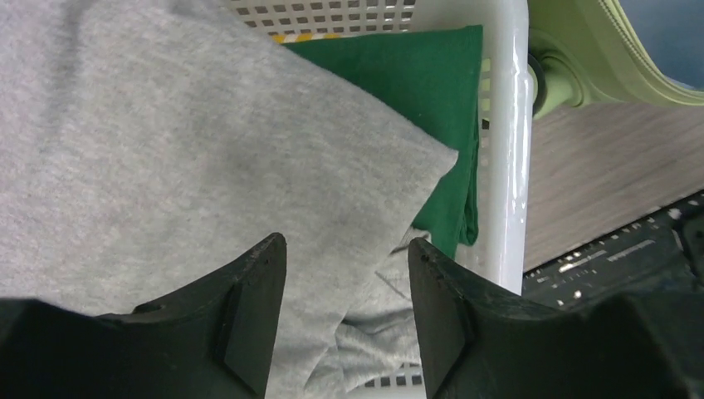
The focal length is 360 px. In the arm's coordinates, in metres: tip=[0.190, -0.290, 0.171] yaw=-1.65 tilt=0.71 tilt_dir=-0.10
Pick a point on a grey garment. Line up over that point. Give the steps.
Grey garment: pixel (189, 145)
Spot straight below the gripper: (345, 226)
Gap right in the picture ~ -0.072 m
Gap up in the picture ~ 0.041 m
Picture right, in the arm's axes = (cos(yaw), sin(yaw)) = (cos(-1.65), sin(-1.65)) = (-0.079, -0.997)
Picture up, in the arm's axes = (-sin(yaw), cos(yaw)) = (0.997, -0.079)
Move = gap right * picture right + gap up * picture up = -0.072 * (-0.079, -0.997) + 0.041 * (0.997, -0.079) = (0.047, 0.069) m
Target = tip + move = (0.190, -0.290) + (0.047, 0.069) = (0.237, -0.221) m
Length of the move = sqrt(0.047**2 + 0.069**2) = 0.083 m
Already lined up (within 0.02 m)? 0.083 >= 0.02, so no
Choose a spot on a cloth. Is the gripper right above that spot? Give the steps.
Cloth: pixel (417, 68)
Spot straight below the gripper: (345, 226)
Gap right in the picture ~ 0.036 m
Gap up in the picture ~ 0.078 m
Picture right, in the arm's axes = (cos(yaw), sin(yaw)) = (cos(-1.65), sin(-1.65)) = (-0.079, -0.997)
Picture up, in the arm's axes = (-sin(yaw), cos(yaw)) = (0.997, -0.079)
Move = gap right * picture right + gap up * picture up = 0.036 * (-0.079, -0.997) + 0.078 * (0.997, -0.079) = (0.075, -0.042) m
Target = tip + move = (0.190, -0.290) + (0.075, -0.042) = (0.265, -0.332) m
Length of the move = sqrt(0.075**2 + (-0.042)**2) = 0.086 m
Lined up (within 0.02 m)? 0.086 >= 0.02, so no
